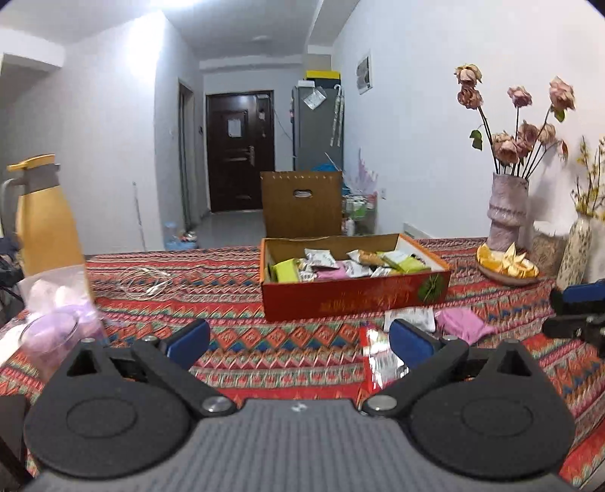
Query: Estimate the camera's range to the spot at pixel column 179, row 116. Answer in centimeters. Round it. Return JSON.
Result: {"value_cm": 312}
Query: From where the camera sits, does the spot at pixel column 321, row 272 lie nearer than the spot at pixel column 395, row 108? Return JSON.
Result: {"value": true}
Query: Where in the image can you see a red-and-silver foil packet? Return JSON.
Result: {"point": [380, 361]}
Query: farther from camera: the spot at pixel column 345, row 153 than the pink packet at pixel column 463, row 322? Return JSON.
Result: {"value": true}
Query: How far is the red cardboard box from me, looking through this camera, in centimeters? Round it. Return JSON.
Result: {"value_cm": 44}
